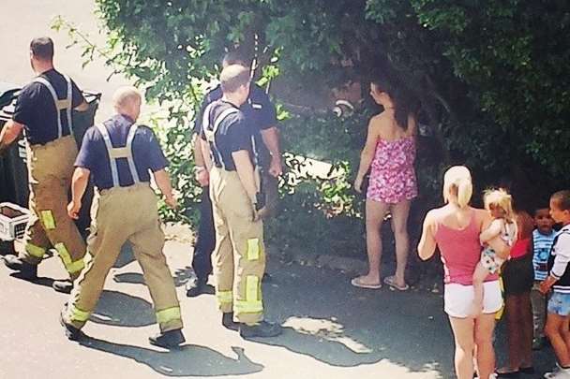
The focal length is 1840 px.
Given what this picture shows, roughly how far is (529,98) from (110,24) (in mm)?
3600

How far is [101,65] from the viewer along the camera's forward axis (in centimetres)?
2701

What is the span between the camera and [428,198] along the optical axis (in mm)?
14523

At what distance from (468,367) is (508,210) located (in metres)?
0.97

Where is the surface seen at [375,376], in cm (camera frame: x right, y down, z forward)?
(57, 119, 1167)

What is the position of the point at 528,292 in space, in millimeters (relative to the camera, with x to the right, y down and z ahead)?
(1486, 630, 11262)

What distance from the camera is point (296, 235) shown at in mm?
15364

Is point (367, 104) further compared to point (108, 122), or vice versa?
point (367, 104)

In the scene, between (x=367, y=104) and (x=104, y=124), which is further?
(x=367, y=104)

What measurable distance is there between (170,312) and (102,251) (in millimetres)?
614

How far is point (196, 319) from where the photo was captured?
519 inches

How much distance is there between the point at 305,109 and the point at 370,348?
3.47m

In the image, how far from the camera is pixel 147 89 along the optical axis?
559 inches

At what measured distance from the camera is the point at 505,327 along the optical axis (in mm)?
12279

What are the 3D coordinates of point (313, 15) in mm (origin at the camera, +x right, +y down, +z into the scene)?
(195, -1187, 12550)

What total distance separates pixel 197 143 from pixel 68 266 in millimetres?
1420

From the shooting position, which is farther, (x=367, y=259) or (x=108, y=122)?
(x=367, y=259)

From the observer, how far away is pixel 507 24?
11.3 m

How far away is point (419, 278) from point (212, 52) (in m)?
2.44

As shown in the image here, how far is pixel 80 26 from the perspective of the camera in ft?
97.2

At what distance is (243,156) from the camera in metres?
11.9
